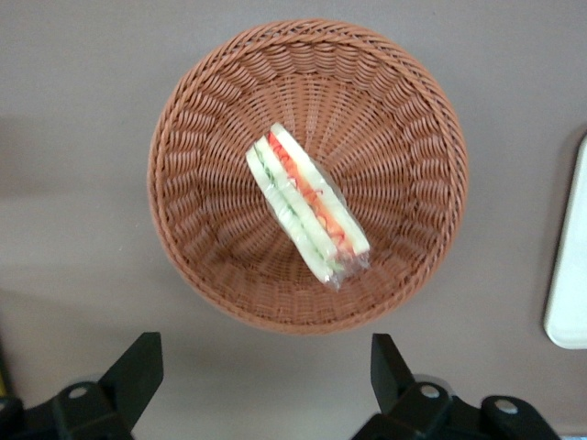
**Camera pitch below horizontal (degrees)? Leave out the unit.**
73

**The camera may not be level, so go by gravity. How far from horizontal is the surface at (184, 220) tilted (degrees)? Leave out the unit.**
61

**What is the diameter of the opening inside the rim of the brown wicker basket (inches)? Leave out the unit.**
10.7

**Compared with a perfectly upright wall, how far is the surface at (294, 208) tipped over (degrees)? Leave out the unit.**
48

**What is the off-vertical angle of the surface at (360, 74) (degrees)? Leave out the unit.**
25

